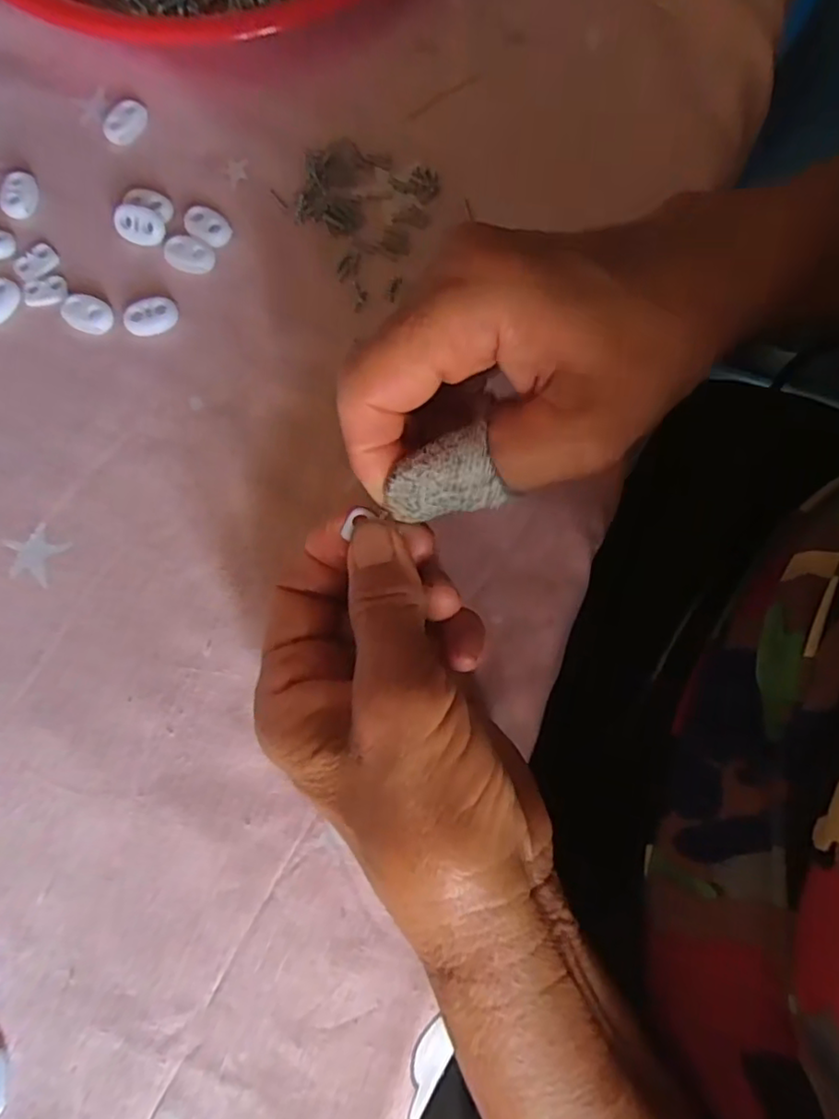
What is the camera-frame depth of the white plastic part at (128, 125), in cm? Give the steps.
Opposite edges: (125, 98), (125, 146)
True size across the view ~ 2.2 cm
Apparent size = 146 - 98 = 48 px
Focal length ~ 640 px
Depth = focal length * true size / apparent size = 640 * 2.2 / 48 = 29.3 cm
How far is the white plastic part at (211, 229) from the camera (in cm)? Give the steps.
Opposite edges: (184, 213), (231, 238)
True size across the view ~ 2.3 cm
Apparent size = sqrt((231 - 184)**2 + (238 - 213)**2) = 53 px
Depth = focal length * true size / apparent size = 640 * 2.3 / 53 = 27.8 cm
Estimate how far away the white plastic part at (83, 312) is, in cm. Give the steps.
Opposite edges: (60, 314), (113, 314)
True size across the view ~ 2.3 cm
Apparent size = 113 - 60 = 53 px
Depth = focal length * true size / apparent size = 640 * 2.3 / 53 = 27.8 cm
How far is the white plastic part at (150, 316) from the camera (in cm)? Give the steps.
Opposite edges: (122, 316), (178, 316)
True size across the view ~ 2.4 cm
Apparent size = 178 - 122 = 56 px
Depth = focal length * true size / apparent size = 640 * 2.4 / 56 = 27.4 cm
